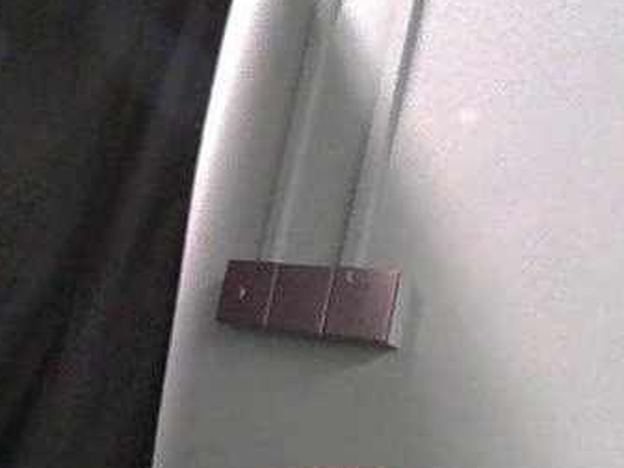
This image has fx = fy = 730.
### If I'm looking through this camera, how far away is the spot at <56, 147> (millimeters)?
926

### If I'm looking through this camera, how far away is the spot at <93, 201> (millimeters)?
962

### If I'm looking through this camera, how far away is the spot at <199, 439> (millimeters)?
969

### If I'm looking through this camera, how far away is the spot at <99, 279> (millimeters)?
961

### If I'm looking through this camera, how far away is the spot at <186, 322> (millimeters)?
1014

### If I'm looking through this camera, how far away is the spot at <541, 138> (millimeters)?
855

